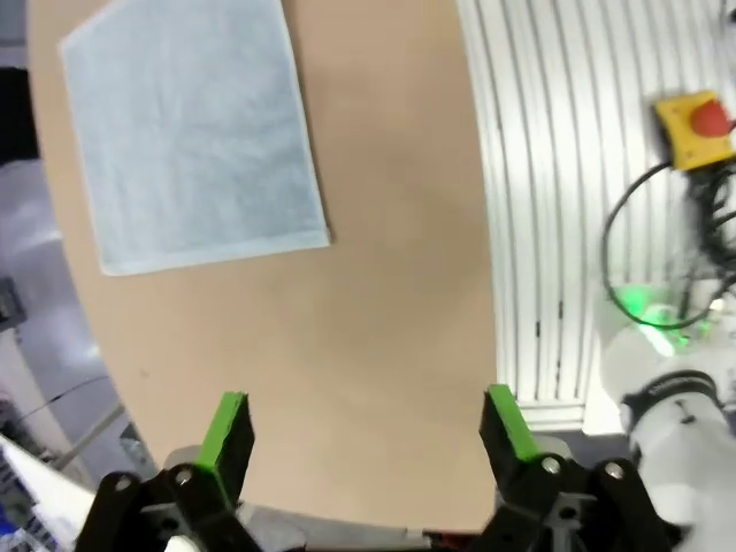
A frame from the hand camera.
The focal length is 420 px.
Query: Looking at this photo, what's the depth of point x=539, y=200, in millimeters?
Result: approx. 450mm
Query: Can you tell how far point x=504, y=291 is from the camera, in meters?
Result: approx. 0.507m
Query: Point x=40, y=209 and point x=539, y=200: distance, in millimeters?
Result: approx. 2375mm
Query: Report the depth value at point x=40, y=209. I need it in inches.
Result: approx. 68.7in
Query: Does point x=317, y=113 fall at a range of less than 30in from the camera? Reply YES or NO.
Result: YES
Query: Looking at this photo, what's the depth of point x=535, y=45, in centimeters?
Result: approx. 38.2cm
